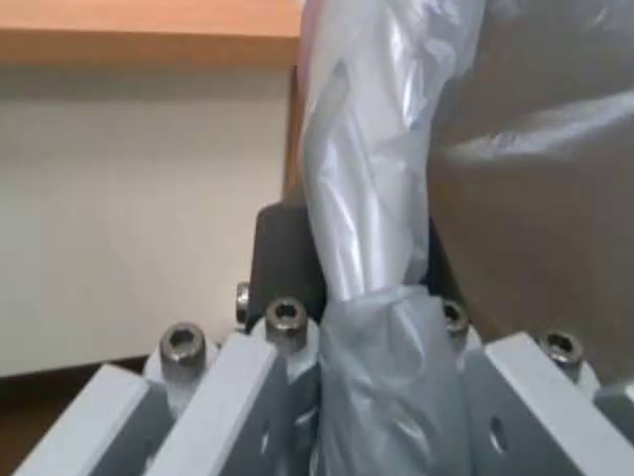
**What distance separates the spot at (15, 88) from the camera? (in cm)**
Somewhere near 22.7 centimeters.

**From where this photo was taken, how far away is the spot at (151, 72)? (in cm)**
About 24.5 centimeters from the camera.

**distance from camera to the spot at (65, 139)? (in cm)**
The depth is 24.6 centimeters.

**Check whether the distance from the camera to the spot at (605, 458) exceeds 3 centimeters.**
Yes

